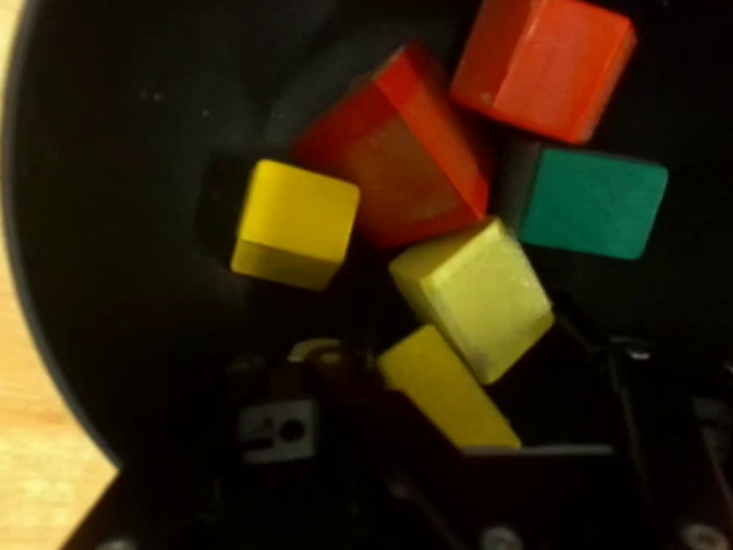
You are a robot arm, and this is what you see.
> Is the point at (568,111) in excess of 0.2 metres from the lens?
no
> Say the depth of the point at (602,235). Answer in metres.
0.120 metres or so.
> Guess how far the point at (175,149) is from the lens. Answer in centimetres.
That's 13.4 centimetres.
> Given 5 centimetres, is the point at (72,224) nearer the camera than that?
no
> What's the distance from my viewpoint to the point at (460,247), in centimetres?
Approximately 12.7 centimetres.
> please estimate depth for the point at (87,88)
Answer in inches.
About 4.0 inches.
